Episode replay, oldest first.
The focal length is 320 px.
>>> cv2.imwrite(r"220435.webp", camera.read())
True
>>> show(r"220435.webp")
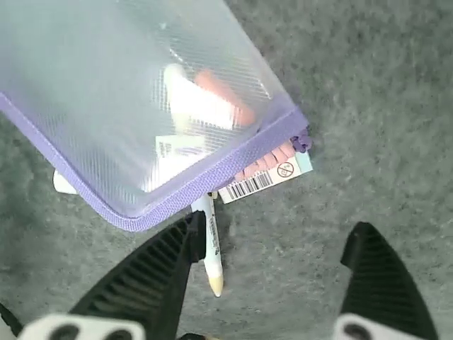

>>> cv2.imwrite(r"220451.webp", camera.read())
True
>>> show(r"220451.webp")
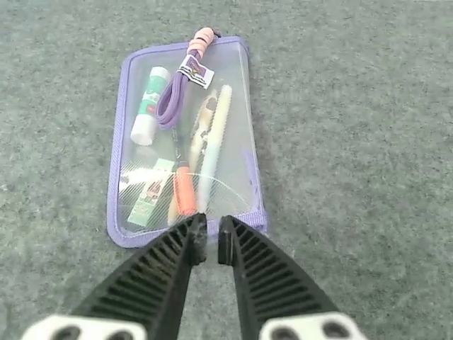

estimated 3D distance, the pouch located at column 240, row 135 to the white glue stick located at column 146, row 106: 9.3cm
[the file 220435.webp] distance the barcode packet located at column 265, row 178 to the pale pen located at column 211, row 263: 8.0cm
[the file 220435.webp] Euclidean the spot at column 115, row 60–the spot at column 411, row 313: 18.6cm
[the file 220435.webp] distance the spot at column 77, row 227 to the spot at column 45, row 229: 2.3cm
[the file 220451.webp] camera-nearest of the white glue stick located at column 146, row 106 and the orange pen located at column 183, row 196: The orange pen
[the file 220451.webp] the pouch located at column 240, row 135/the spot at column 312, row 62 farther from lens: The spot at column 312, row 62
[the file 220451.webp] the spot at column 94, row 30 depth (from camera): 38.9cm
